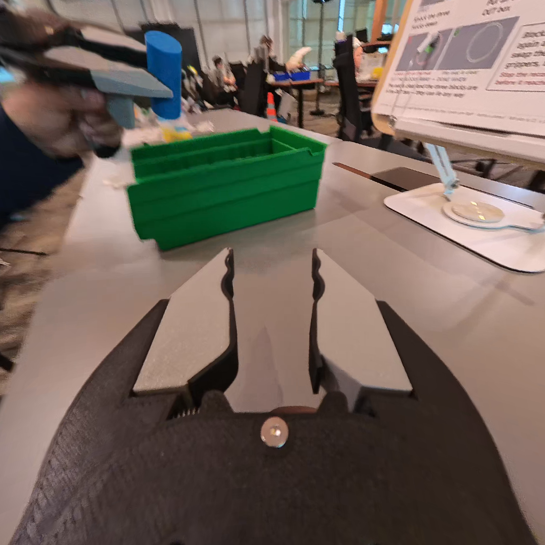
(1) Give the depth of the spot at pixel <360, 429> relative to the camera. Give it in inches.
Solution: 2.0in
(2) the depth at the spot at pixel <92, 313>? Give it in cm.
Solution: 26.3cm
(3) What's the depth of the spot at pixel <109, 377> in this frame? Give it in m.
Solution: 0.064m
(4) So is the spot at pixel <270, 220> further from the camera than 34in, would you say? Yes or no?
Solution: no
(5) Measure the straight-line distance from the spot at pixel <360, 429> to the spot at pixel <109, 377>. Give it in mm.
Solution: 66mm
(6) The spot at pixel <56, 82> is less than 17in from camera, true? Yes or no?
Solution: yes
